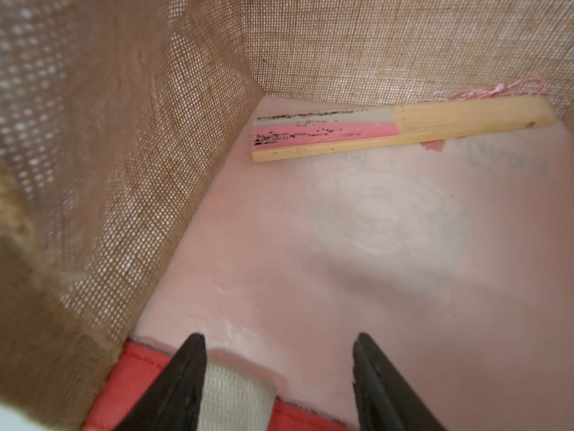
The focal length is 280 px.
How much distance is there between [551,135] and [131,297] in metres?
0.29

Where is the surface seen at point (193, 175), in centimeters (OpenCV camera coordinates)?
(-6.1, -2.5, 17.7)

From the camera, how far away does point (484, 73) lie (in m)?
0.20

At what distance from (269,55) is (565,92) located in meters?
0.22

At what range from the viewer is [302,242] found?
0.579 feet

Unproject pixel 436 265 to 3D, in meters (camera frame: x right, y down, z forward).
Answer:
(0.087, 0.026, 0.167)

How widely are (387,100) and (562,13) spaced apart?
0.11 metres

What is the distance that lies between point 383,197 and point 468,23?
0.412 feet

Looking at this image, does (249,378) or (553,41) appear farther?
(553,41)

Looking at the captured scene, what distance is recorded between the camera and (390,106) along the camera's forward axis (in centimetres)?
20.8

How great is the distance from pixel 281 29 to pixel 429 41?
110mm

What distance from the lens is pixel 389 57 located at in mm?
207

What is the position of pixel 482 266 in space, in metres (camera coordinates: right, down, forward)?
(0.112, 0.027, 0.165)

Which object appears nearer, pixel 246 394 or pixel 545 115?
pixel 246 394

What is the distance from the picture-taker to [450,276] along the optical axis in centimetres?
16.5

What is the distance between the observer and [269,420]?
134mm

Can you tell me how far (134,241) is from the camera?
0.14 m

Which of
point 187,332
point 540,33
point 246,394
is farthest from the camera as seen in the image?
point 540,33

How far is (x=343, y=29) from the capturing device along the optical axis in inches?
7.94

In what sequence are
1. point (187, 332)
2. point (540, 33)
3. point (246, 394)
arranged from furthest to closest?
point (540, 33)
point (187, 332)
point (246, 394)

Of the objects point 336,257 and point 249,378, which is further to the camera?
point 336,257

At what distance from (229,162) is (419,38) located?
161 millimetres

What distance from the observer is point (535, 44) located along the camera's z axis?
0.18m
